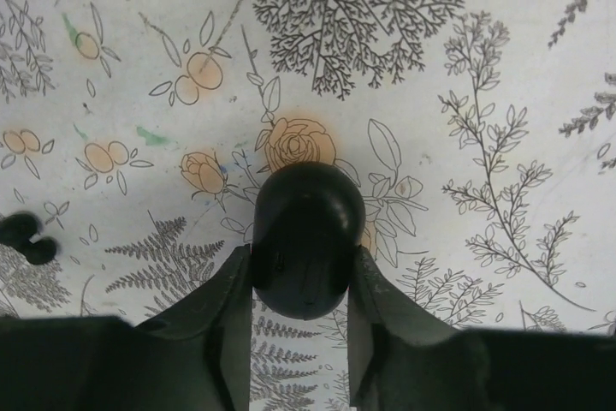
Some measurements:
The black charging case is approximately 37mm in width.
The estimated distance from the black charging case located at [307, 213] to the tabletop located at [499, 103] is 71mm.
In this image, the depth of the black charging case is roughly 124mm.
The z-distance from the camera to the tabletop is 116mm.
